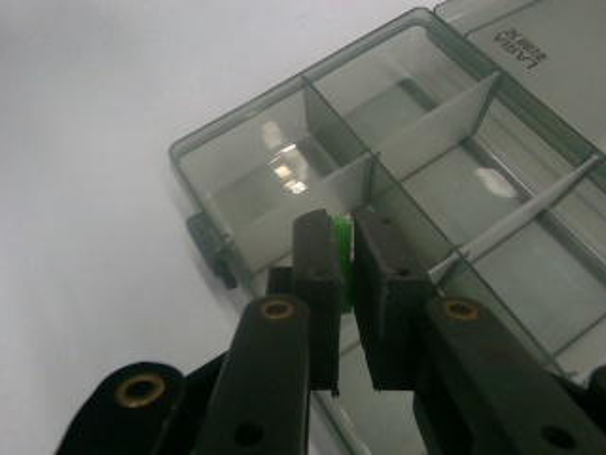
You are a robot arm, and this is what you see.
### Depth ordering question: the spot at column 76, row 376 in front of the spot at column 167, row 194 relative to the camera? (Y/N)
Y.

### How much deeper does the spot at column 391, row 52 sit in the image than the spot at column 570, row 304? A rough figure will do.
~31 millimetres.

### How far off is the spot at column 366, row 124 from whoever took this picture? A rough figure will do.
~207 millimetres.

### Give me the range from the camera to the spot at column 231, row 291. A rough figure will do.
~181 millimetres.

